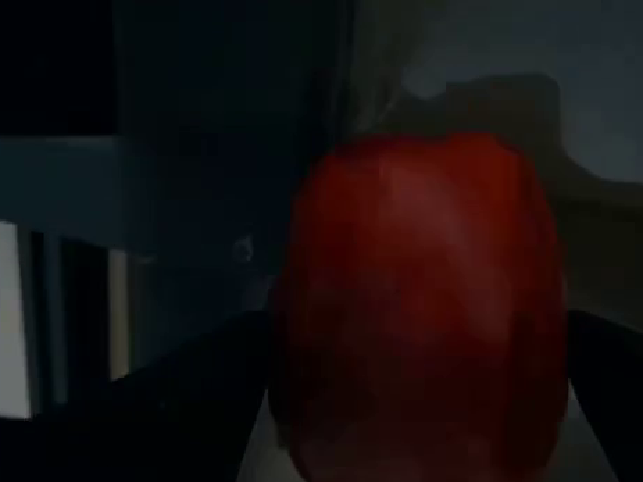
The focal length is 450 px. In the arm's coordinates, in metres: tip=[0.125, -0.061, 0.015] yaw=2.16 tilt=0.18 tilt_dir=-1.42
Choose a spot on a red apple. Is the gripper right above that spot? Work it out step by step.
Red apple: at (420, 318)
Where the gripper would land: (424, 332)
Gap right in the image: about 0.001 m
Gap up in the image: about 0.012 m
Image right, in the arm's axes = (cos(yaw), sin(yaw)) = (cos(2.16), sin(2.16)) = (-0.556, 0.831)
Image up, in the arm's axes = (-sin(yaw), cos(yaw)) = (-0.831, -0.556)
Move = gap right * image right + gap up * image up = 0.001 * (-0.556, 0.831) + 0.012 * (-0.831, -0.556) = (-0.011, -0.006) m
New position = tip + move = (0.125, -0.061) + (-0.011, -0.006) = (0.114, -0.067) m
Distance to move = sqrt((-0.011)^2 + (-0.006)^2) = 0.013 m
Lined up (within 0.02 m)? 0.013 < 0.02, so yes
